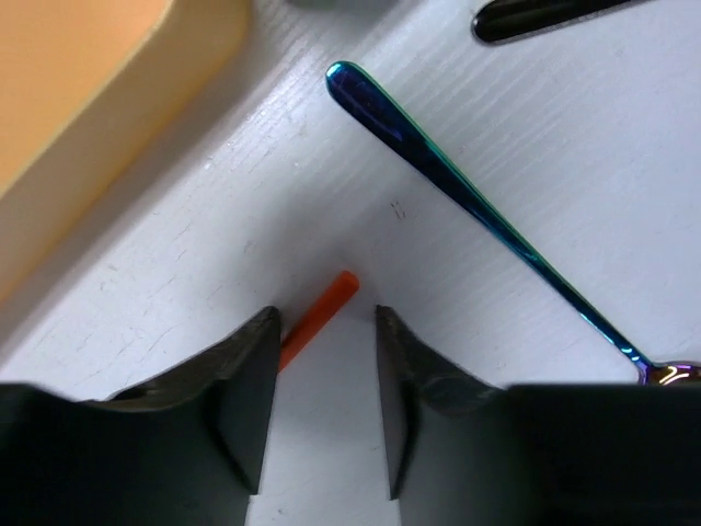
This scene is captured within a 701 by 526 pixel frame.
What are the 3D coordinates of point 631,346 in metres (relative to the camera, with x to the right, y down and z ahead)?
(0.106, 0.029, 0.156)

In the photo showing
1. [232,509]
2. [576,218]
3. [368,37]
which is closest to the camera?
[232,509]

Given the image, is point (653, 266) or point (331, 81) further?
point (653, 266)

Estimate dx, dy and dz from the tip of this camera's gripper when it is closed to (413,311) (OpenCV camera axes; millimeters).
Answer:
(30, -1, 1)

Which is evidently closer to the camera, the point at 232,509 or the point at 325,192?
the point at 232,509

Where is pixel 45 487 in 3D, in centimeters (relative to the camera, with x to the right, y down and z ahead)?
(-2.9, 2.2, 4.2)

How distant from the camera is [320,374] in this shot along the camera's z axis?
0.16 meters

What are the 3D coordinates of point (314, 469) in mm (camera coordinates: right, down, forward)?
(-11, 85, 179)

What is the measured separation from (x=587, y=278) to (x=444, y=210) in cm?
5.7

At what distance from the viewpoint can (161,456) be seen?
0.06m

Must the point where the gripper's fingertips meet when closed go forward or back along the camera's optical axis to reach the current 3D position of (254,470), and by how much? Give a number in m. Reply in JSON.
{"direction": "back", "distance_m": 0.031}

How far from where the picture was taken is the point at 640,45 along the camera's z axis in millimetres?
119

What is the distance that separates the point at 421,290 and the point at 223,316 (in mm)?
69

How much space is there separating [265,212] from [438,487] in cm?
9.6

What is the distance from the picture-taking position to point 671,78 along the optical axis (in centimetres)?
12.2

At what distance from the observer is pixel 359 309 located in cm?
15.0

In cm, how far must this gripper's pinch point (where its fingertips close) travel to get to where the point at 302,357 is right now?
2.0

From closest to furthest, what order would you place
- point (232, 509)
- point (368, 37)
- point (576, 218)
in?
point (232, 509) < point (368, 37) < point (576, 218)

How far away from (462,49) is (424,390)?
95 mm

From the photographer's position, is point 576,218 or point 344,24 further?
point 576,218

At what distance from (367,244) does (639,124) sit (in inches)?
3.51

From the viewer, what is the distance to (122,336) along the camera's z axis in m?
0.15

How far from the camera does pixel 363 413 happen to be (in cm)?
16.8

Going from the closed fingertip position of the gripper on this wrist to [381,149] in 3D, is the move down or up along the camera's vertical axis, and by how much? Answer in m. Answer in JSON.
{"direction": "up", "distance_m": 0.052}

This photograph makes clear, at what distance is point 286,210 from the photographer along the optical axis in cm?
13.7

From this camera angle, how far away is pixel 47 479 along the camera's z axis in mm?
42
